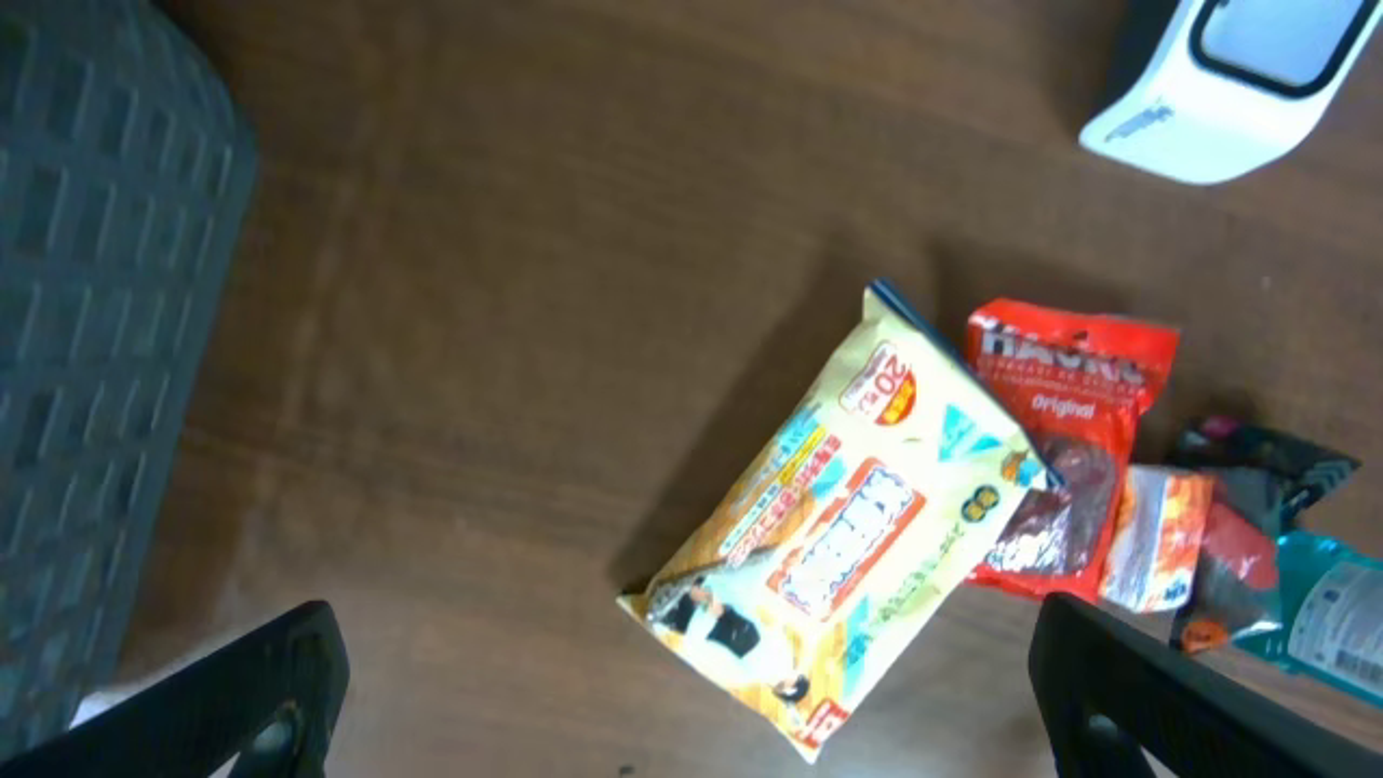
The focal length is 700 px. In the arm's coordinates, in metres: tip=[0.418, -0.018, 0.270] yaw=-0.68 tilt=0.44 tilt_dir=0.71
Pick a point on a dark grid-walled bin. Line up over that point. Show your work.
Dark grid-walled bin: at (126, 143)
Where the gripper would land: (647, 439)
Gap right in the image: about -0.184 m
Gap up in the image: about 0.115 m
Image right, in the arm's axes = (cos(yaw), sin(yaw)) = (cos(-0.68), sin(-0.68)) = (0.778, -0.629)
Image up, in the arm's axes = (-sin(yaw), cos(yaw)) = (0.629, 0.778)
Move = gap right * image right + gap up * image up = -0.184 * (0.778, -0.629) + 0.115 * (0.629, 0.778) = (-0.071, 0.205) m
New position = tip + move = (0.418, -0.018) + (-0.071, 0.205) = (0.347, 0.187) m
Distance to move = sqrt((-0.071)^2 + 0.205^2) = 0.217 m
Lined up before the move (within 0.02 m)? 0.217 >= 0.02, so no
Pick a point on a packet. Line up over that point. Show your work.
Packet: at (789, 601)
Where the gripper would land: (647, 439)
Gap right in the image: about 0.070 m
Gap up in the image: about -0.077 m
Image right, in the arm's axes = (cos(yaw), sin(yaw)) = (cos(-0.68), sin(-0.68)) = (0.778, -0.629)
Image up, in the arm's axes = (-sin(yaw), cos(yaw)) = (0.629, 0.778)
Move = gap right * image right + gap up * image up = 0.070 * (0.778, -0.629) + (-0.077) * (0.629, 0.778) = (0.006, -0.104) m
New position = tip + move = (0.418, -0.018) + (0.006, -0.104) = (0.424, -0.122) m
Distance to move = sqrt(0.006^2 + (-0.104)^2) = 0.104 m
Lined up before the move (within 0.02 m)? 0.104 >= 0.02, so no
